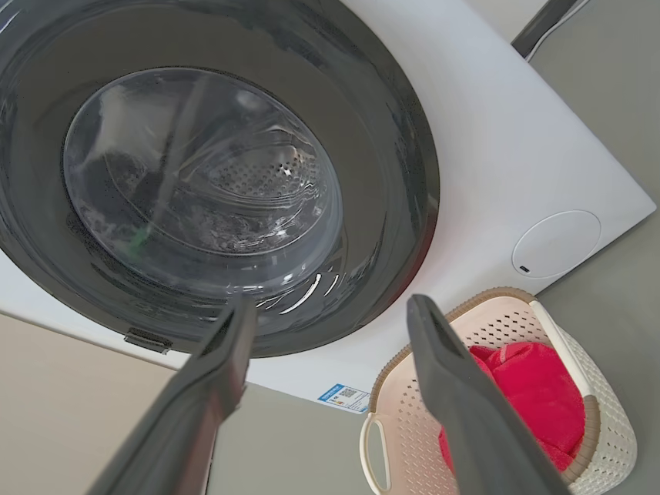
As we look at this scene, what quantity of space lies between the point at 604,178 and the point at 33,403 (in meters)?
1.889

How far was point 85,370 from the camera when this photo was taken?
1.583 meters

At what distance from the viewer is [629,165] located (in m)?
0.571

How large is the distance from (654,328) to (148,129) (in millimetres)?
621

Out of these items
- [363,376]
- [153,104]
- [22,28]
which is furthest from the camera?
[363,376]

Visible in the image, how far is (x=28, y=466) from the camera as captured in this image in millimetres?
1309

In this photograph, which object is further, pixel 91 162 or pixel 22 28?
pixel 91 162

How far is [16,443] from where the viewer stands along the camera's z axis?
1.321 meters

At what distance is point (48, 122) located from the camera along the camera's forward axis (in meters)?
0.368

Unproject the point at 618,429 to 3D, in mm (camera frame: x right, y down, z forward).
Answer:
(279, 176, 354)

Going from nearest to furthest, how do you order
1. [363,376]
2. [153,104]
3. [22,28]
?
[22,28]
[153,104]
[363,376]

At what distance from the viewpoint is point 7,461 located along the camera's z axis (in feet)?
4.230

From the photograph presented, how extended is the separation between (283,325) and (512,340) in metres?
0.328

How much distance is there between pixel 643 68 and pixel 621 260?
34.8cm

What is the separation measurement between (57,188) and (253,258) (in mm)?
238

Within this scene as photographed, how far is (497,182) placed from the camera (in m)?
0.466

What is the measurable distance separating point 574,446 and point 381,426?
10.18 inches

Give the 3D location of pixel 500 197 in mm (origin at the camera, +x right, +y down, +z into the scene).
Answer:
(211, -62, 478)

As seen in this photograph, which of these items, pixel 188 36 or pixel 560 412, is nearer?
pixel 188 36

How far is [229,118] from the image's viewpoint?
415 millimetres

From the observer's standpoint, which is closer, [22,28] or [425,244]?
[22,28]

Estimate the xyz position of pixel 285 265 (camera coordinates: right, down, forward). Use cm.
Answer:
(-6.1, 2.4, 50.8)

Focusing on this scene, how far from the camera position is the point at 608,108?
0.659 m
